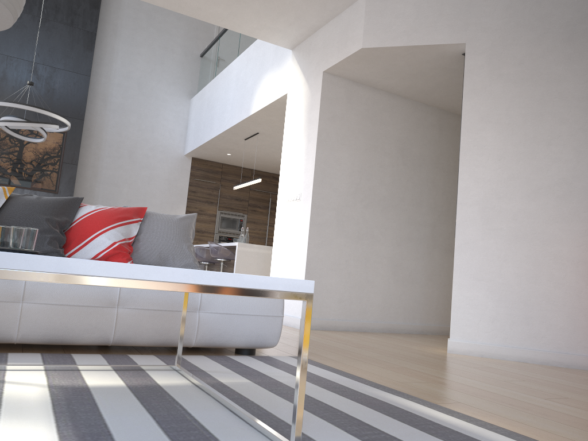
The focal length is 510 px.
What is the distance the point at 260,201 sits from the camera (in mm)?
9902

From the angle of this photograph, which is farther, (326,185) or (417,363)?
(326,185)

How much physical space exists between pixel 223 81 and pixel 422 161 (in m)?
3.63

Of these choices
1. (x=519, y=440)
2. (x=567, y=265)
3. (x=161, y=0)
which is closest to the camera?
(x=519, y=440)

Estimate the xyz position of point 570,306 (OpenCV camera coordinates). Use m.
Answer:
(2.01, 0.63, 3.70)

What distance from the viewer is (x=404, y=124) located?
17.9 ft

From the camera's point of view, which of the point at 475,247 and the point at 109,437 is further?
the point at 475,247

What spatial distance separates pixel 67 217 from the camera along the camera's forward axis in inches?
120

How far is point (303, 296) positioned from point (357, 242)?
383cm

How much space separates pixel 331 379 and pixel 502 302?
2.08 meters

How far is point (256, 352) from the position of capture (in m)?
3.02

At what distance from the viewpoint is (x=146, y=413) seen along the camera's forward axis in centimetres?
150

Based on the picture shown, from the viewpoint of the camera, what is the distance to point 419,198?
5.51 meters

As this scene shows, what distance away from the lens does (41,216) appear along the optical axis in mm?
2908

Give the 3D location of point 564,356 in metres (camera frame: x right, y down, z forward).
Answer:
(1.94, 0.98, 3.66)

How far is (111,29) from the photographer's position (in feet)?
28.7

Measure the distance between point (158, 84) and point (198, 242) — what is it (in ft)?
9.56

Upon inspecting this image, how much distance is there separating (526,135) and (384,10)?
1622 mm

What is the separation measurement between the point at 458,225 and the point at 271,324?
1.91 metres

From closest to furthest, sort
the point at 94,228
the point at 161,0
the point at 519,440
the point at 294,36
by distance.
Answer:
the point at 519,440 → the point at 94,228 → the point at 161,0 → the point at 294,36

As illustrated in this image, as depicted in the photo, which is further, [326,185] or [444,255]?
[444,255]

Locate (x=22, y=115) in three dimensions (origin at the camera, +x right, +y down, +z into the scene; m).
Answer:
(-4.12, -1.60, 7.74)

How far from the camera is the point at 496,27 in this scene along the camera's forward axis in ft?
13.5
